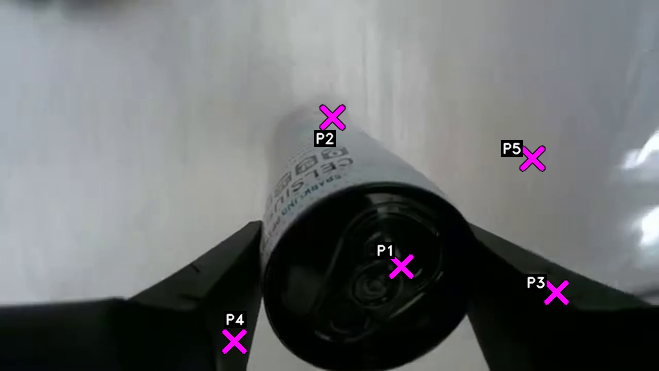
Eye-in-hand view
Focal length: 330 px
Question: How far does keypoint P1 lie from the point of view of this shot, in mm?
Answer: 86 mm.

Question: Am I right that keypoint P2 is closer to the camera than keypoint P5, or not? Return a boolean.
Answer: True

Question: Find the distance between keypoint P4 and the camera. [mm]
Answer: 74 mm.

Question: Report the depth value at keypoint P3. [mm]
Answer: 61 mm.

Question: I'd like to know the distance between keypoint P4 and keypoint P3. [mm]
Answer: 66 mm.

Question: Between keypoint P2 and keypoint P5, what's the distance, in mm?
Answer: 163 mm.

